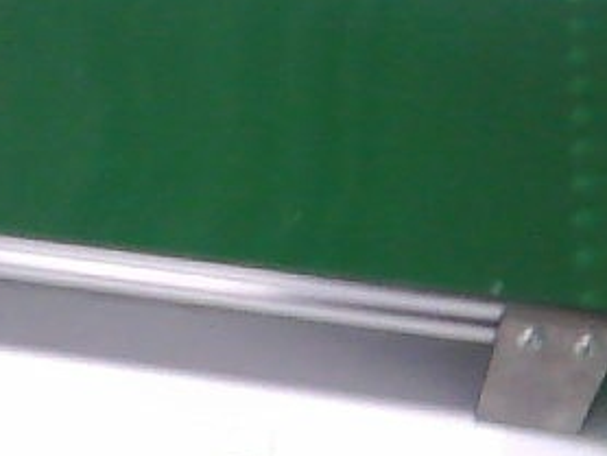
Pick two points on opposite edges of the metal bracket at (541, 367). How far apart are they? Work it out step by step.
Physical size ≈ 3.4 cm
Opposite edges: (493, 354), (601, 383)
Size in pixels = sqrt((601 - 493)^2 + (383 - 354)^2) = 112 px
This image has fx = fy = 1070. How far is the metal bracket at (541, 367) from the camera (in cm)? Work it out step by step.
Depth = focal length * physical size / size in pixels = 1070 * 3.4 / 112 = 32.5 cm
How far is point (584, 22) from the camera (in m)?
0.379
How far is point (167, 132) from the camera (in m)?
0.358
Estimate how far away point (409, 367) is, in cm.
38.0
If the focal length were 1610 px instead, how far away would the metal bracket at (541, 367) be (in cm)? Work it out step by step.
Depth = focal length * physical size / size in pixels = 1610 * 3.4 / 112 = 48.9 cm
